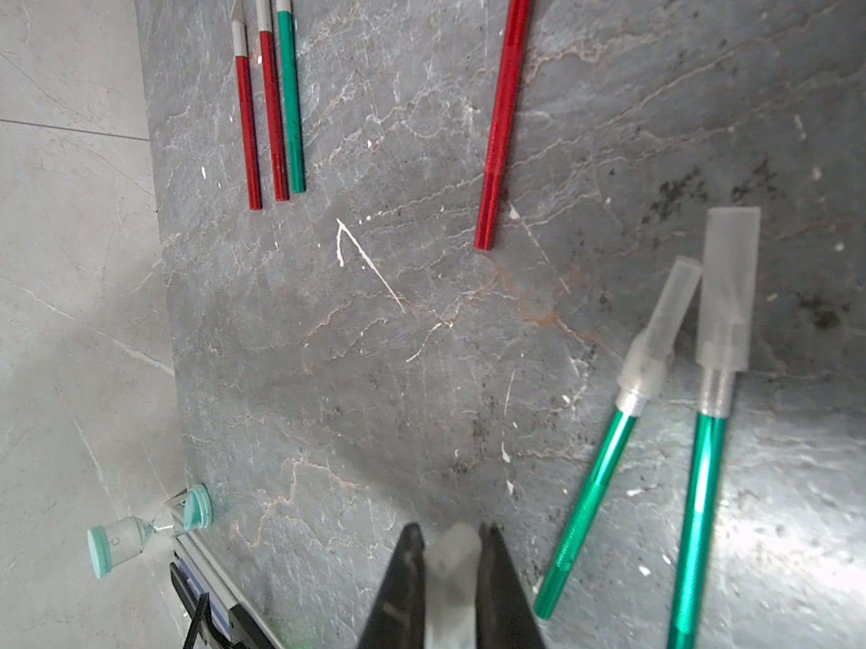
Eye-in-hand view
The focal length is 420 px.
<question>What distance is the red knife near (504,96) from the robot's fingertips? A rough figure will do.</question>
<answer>~13cm.</answer>
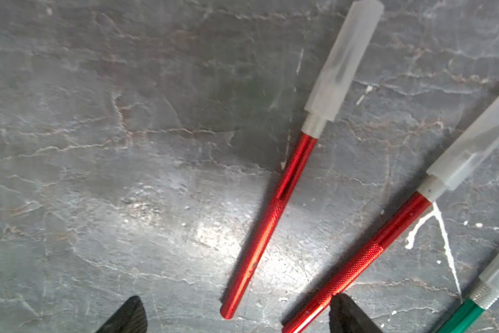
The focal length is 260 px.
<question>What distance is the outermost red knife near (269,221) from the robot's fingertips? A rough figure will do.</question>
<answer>~4cm.</answer>
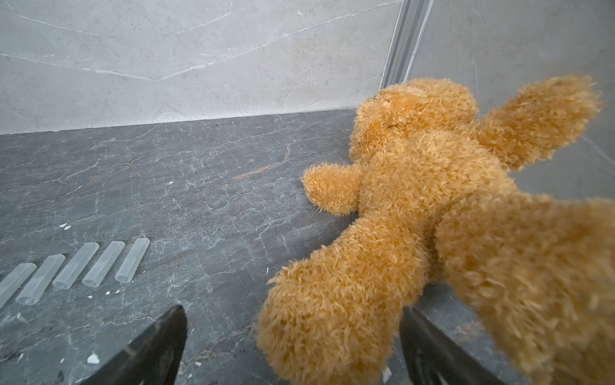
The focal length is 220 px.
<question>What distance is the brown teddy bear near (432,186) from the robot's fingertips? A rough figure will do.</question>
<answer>~13cm.</answer>
